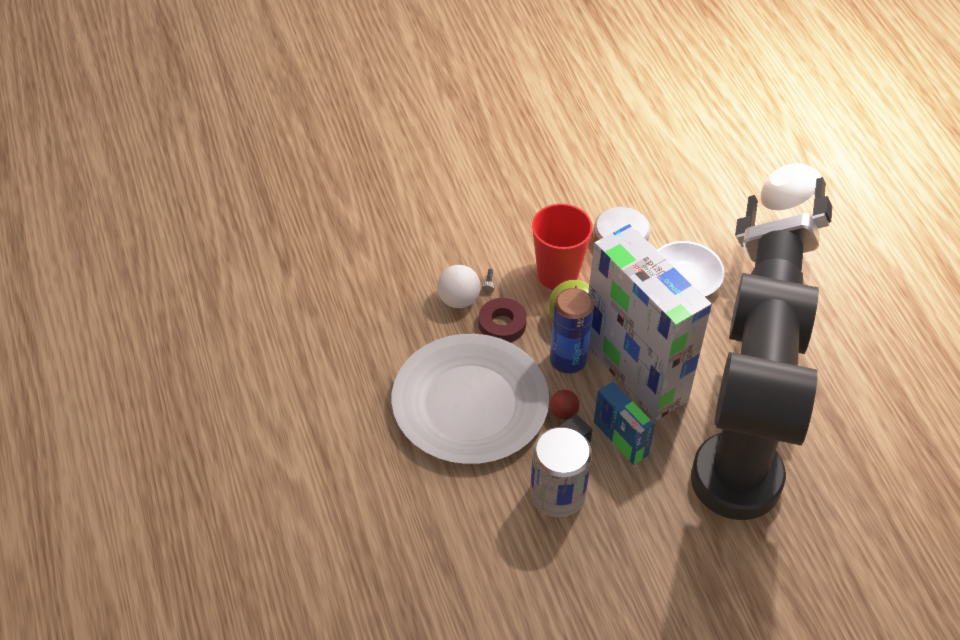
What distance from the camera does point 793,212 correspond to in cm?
206.6

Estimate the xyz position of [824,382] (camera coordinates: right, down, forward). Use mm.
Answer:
(486, 88, 1866)

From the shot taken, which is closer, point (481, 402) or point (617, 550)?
point (617, 550)

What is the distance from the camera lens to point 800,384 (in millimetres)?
1512

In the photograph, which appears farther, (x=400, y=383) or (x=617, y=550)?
(x=400, y=383)

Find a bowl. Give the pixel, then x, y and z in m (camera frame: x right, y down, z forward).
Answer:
(789, 187), at (0.450, -0.192, 1.921)

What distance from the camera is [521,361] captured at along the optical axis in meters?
1.864

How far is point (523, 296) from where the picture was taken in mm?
1956

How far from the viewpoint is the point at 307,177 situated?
6.890ft

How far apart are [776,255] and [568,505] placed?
1.459ft

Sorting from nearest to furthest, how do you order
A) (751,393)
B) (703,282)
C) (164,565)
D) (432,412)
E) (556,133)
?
(751,393), (164,565), (432,412), (703,282), (556,133)

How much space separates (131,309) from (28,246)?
212 millimetres

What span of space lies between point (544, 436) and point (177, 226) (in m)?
0.715

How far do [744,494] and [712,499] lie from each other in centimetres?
4.2

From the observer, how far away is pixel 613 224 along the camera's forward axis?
1.999 m

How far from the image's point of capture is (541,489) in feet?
5.533

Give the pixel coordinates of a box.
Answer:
(623, 423)

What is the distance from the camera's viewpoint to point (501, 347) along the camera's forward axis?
6.162 feet

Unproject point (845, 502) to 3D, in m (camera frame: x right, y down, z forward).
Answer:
(0.483, 0.241, 1.747)
